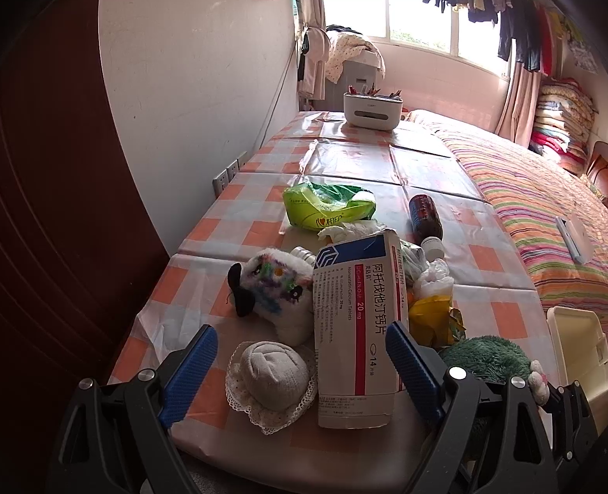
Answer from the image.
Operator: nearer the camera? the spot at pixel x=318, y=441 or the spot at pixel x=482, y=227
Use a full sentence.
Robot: Of the spot at pixel x=318, y=441 and the spot at pixel x=482, y=227, the one in front from the camera's view is the spot at pixel x=318, y=441.
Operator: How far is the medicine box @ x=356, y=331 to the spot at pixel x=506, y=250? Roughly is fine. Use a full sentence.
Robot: The segment joining the medicine box @ x=356, y=331 and the spot at pixel x=506, y=250 has a length of 33 centimeters.
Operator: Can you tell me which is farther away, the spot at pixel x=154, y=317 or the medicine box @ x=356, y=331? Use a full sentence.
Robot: Ranking the spot at pixel x=154, y=317 and the medicine box @ x=356, y=331 by depth, the farther comes out as the spot at pixel x=154, y=317.
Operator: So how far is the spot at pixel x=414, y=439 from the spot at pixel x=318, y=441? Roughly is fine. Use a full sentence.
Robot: Going straight from the spot at pixel x=414, y=439 to the spot at pixel x=318, y=441 covers 8 centimeters.
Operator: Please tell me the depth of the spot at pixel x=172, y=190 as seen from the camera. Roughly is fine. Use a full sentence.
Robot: In camera coordinates, the spot at pixel x=172, y=190 has a depth of 51 centimeters.
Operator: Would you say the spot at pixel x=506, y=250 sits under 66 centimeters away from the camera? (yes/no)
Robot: yes
